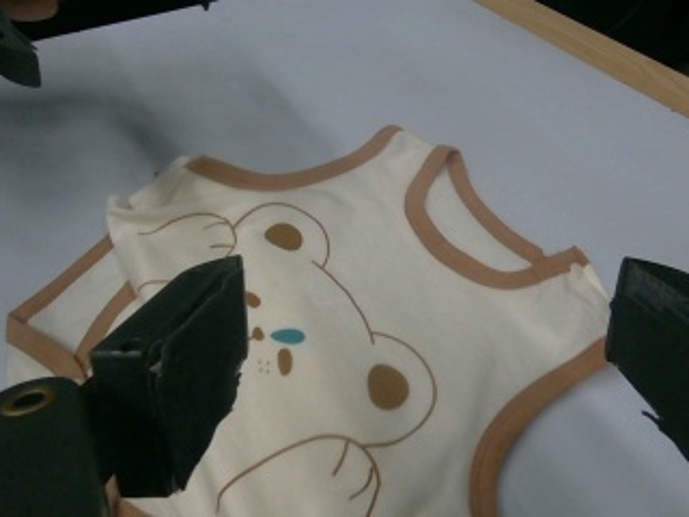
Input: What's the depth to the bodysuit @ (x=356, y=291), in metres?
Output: 0.258 metres
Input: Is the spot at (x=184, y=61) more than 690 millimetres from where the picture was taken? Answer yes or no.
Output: no
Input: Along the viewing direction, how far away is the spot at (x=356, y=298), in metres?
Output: 0.256 metres
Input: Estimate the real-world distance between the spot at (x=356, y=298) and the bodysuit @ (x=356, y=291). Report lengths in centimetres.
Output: 0.4 centimetres
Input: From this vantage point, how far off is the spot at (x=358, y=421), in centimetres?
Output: 21.3 centimetres
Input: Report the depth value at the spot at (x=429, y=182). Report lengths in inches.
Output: 12.3 inches
